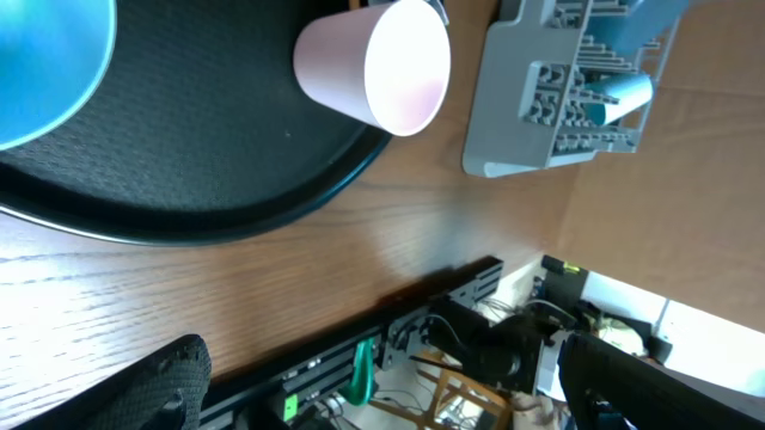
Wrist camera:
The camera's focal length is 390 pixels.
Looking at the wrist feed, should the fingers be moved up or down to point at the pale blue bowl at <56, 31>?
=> up
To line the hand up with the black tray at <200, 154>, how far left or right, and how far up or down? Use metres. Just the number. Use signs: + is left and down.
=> 0.112, -0.002
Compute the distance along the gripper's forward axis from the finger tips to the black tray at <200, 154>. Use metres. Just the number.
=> 0.156
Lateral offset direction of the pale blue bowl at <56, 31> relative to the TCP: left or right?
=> left
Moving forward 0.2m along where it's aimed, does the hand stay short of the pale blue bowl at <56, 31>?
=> no
